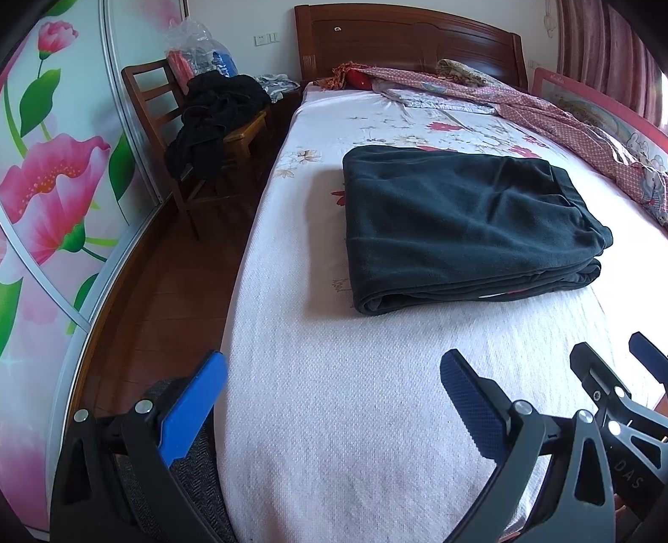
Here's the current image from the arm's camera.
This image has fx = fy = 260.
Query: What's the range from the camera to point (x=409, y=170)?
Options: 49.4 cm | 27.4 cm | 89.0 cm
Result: 27.4 cm
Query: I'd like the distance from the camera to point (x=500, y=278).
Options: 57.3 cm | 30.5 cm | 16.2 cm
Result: 16.2 cm
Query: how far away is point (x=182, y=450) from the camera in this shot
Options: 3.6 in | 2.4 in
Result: 2.4 in
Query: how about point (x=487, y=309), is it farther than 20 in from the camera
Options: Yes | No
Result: No
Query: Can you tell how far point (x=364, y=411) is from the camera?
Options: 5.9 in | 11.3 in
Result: 5.9 in
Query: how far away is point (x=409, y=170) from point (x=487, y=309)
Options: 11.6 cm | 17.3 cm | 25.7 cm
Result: 17.3 cm
